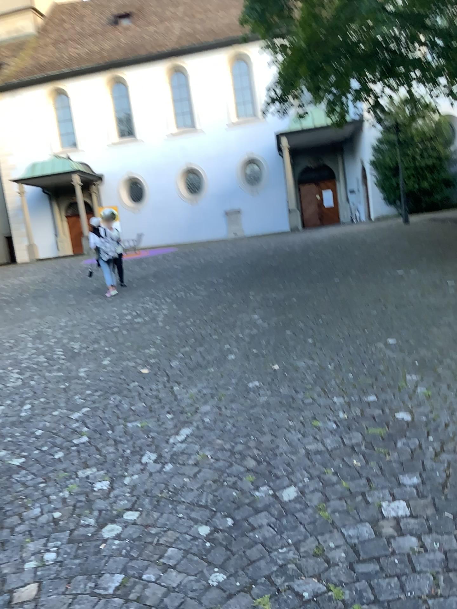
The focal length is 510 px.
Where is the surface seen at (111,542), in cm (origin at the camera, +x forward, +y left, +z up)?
(218, 50, -105)

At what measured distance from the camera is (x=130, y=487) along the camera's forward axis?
2600mm

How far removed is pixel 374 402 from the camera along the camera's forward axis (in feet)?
10.1

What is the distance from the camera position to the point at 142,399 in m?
3.82

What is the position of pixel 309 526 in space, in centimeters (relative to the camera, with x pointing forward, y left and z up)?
(207, -34, -93)

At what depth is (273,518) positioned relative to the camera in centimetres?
216

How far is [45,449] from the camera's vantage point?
3.22 meters

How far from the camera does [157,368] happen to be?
451 centimetres

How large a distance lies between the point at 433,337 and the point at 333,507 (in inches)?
93.0

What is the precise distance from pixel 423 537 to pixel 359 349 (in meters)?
2.30

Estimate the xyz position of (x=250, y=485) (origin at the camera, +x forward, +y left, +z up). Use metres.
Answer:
(2.44, -0.11, -0.90)

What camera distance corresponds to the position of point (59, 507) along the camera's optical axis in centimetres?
253

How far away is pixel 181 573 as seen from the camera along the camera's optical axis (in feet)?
6.33

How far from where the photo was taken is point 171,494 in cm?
247

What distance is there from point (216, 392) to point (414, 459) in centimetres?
164

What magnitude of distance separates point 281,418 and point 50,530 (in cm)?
142

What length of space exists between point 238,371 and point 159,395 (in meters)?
0.67
